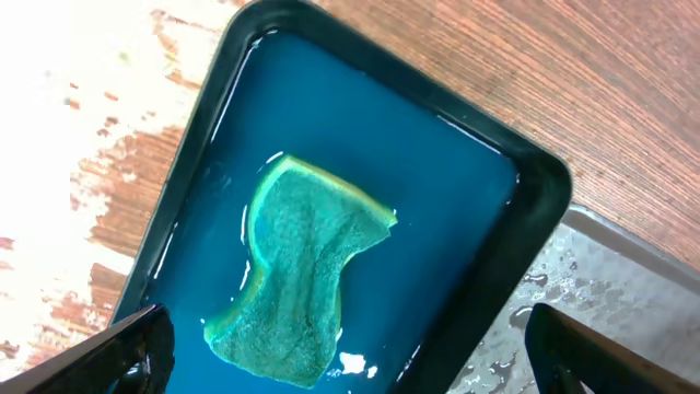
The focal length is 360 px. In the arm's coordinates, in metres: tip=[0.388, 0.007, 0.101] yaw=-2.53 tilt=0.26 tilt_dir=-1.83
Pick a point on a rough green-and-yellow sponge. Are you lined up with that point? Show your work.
Rough green-and-yellow sponge: pixel (317, 222)
Where the gripper would land: (315, 222)
Offset right in the image ≈ 0.001 m
Offset up in the image ≈ -0.001 m
Image right, in the arm's axes = (cos(yaw), sin(yaw)) = (cos(-2.53), sin(-2.53)) = (-0.819, -0.574)
Image up, in the arm's axes = (-sin(yaw), cos(yaw)) = (0.574, -0.819)
Move = offset right * image right + offset up * image up = 0.001 * (-0.819, -0.574) + (-0.001) * (0.574, -0.819) = (-0.001, 0.000) m
Goal = tip + move = (0.388, 0.007) + (-0.001, 0.000) = (0.387, 0.007) m
Distance to move = sqrt((-0.001)^2 + 0.000^2) = 0.001 m
Lined up (within 0.02 m)? 0.001 < 0.02, so yes
